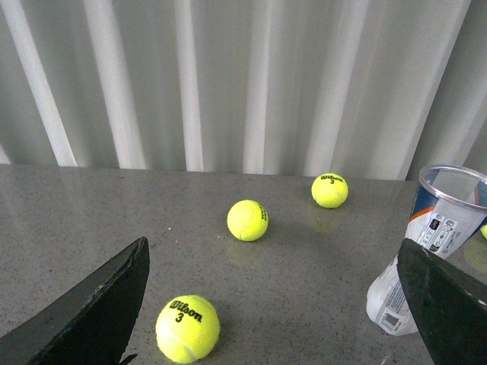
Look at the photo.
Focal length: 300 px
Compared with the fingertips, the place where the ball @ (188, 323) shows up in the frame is lower.
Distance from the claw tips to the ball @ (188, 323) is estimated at 24.8 cm.
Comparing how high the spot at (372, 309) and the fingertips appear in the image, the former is lower.
